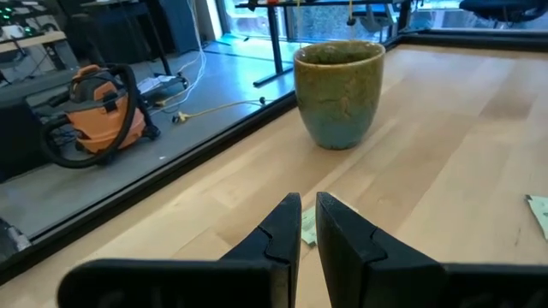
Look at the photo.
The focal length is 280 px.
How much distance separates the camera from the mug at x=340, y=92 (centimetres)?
28.6 cm.
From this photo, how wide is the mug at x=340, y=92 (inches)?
3.6 in.
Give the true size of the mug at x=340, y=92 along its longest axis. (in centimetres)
13.6 cm.
